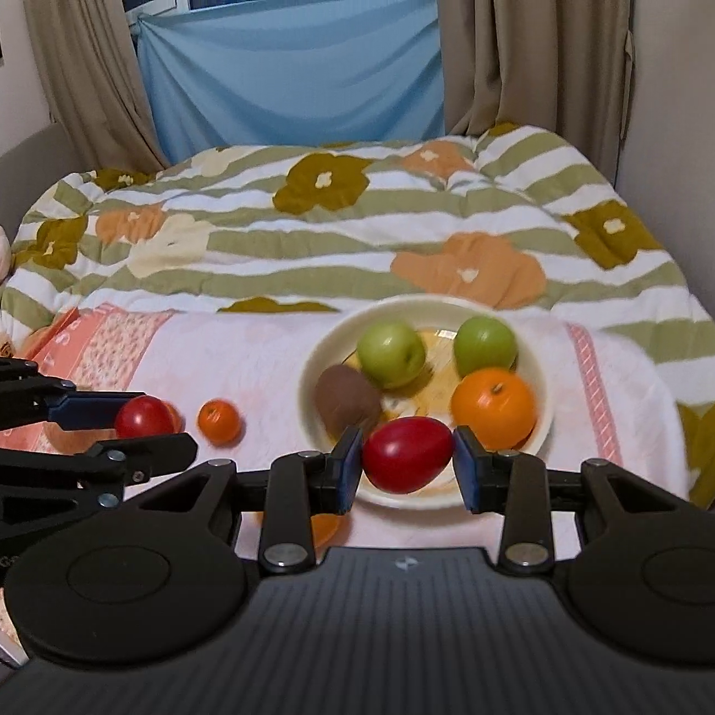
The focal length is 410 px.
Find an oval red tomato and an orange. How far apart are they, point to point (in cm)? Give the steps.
Oval red tomato: at (406, 452), depth ≈ 12.6 cm
Orange: at (495, 403), depth ≈ 26.5 cm
Gap across the image ≈ 6.0 cm
Depth gap = 26.5 - 12.6 = 13.9 cm
Distance = √(gap across the image² + depth gap²) = √(6.0² + 13.9²) = 15.1 cm
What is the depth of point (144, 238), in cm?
88.1
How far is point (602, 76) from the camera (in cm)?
100.7
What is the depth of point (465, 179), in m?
0.973
